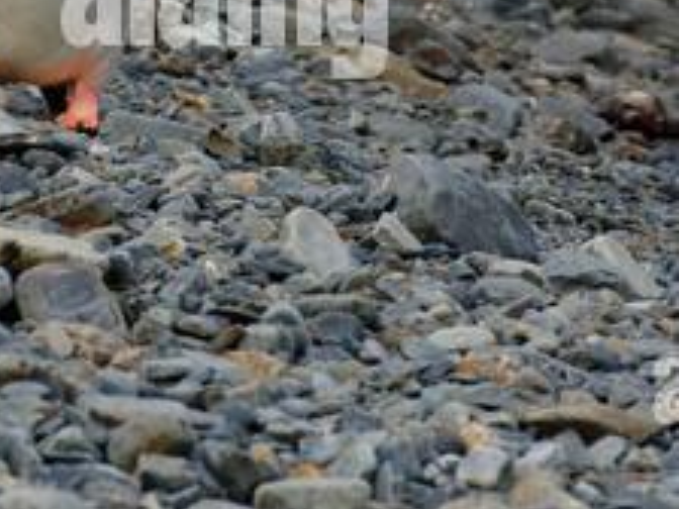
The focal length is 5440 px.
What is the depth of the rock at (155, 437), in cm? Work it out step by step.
Opposite edges: (106, 453), (191, 426)
Physical size ≈ 13.0 cm
Size in pixels = √((191 − 106)² + (453 − 426)²) = 89 px
Depth = focal length × physical size / size in pixels = 5440 × 13.0 / 89 = 794.6 cm
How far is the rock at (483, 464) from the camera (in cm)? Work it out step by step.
Opposite edges: (456, 467), (509, 467)
Physical size ≈ 8.0 cm
Size in pixels = 509 − 456 = 53 px
Depth = focal length × physical size / size in pixels = 5440 × 8.0 / 53 = 821.1 cm
